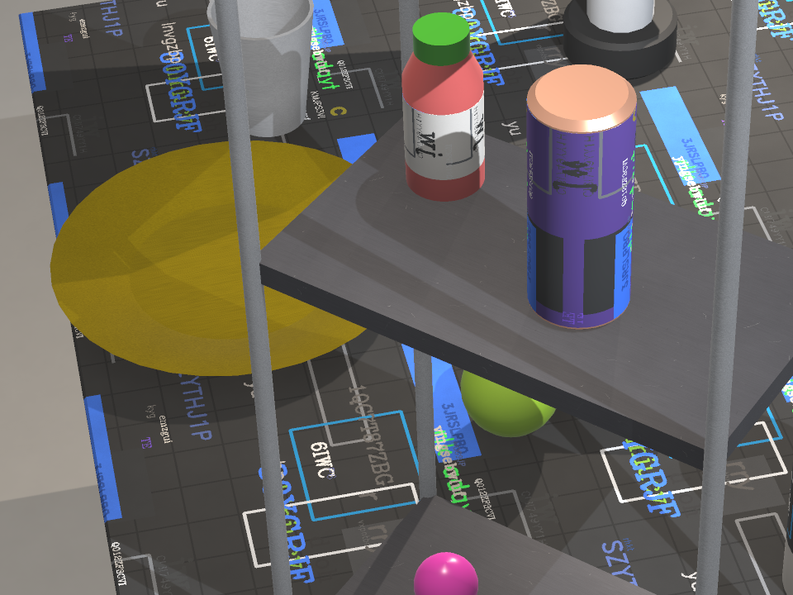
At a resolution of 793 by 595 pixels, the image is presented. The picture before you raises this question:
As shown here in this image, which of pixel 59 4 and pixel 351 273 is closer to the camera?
pixel 351 273

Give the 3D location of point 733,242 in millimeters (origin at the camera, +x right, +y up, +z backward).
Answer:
(150, 24, -1133)

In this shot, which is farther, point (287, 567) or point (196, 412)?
point (196, 412)

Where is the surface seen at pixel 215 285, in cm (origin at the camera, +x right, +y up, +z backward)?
(-13.0, 0.9, -182.7)

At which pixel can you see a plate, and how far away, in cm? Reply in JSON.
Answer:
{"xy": [183, 261], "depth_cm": 184.8}

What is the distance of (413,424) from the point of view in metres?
1.718

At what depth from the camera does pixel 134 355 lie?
1.752 metres

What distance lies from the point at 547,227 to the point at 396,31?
0.828 meters

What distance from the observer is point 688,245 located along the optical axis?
1345 millimetres

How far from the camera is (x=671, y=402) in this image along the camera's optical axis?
125.6 centimetres

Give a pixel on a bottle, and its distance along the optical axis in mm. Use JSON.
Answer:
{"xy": [443, 111], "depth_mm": 1340}

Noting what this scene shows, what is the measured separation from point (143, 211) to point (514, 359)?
656 millimetres

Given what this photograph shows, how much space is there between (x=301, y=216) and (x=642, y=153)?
60.8 cm

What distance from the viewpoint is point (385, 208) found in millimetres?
1377

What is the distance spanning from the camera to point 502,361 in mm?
1283

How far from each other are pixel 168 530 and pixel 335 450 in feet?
0.421

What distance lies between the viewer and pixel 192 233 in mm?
1872

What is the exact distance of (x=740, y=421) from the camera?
1.244 metres
